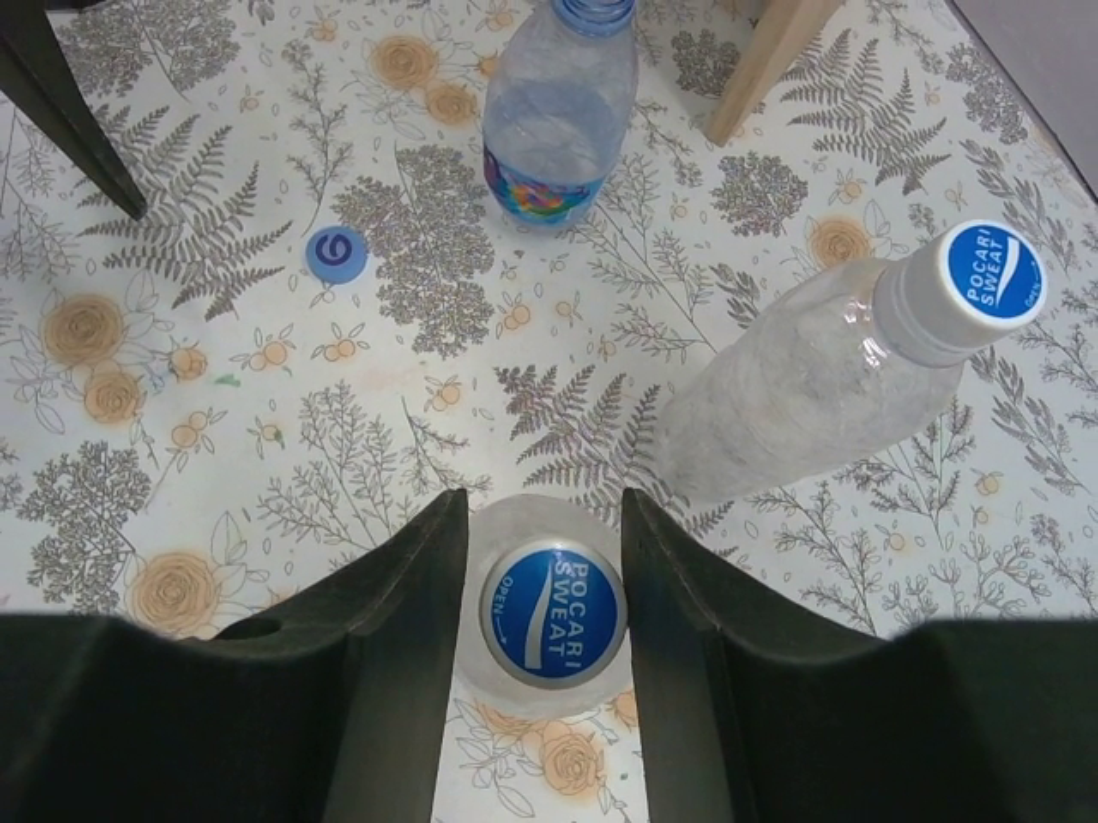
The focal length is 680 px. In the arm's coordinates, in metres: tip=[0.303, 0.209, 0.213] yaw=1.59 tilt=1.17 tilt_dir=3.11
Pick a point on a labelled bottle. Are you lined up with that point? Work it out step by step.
Labelled bottle: at (542, 643)
Going straight down, the gripper lands at: (504, 570)
Offset right in the picture ~ -0.003 m
Offset up in the picture ~ -0.029 m
Picture right, in the arm's axes = (cos(yaw), sin(yaw)) = (cos(1.59), sin(1.59)) = (-0.019, 1.000)
Picture up, in the arm's axes = (-sin(yaw), cos(yaw)) = (-1.000, -0.019)
Move = offset right * picture right + offset up * picture up = -0.003 * (-0.019, 1.000) + (-0.029) * (-1.000, -0.019) = (0.029, -0.002) m
Goal = tip + move = (0.303, 0.209) + (0.029, -0.002) = (0.332, 0.207) m
Length of the move = sqrt(0.029**2 + (-0.002)**2) = 0.029 m
Lined up (within 0.02 m)? 0.029 >= 0.02, so no
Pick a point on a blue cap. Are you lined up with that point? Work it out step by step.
Blue cap: at (337, 256)
Going straight down, the gripper lands at: (504, 570)
Offset right in the picture ~ -0.094 m
Offset up in the picture ~ 0.163 m
Picture right, in the arm's axes = (cos(yaw), sin(yaw)) = (cos(1.59), sin(1.59)) = (-0.019, 1.000)
Picture up, in the arm's axes = (-sin(yaw), cos(yaw)) = (-1.000, -0.019)
Move = offset right * picture right + offset up * picture up = -0.094 * (-0.019, 1.000) + 0.163 * (-1.000, -0.019) = (-0.161, -0.097) m
Goal = tip + move = (0.303, 0.209) + (-0.161, -0.097) = (0.142, 0.112) m
Length of the move = sqrt((-0.161)**2 + (-0.097)**2) = 0.188 m
Lined up (within 0.02 m)? 0.188 >= 0.02, so no
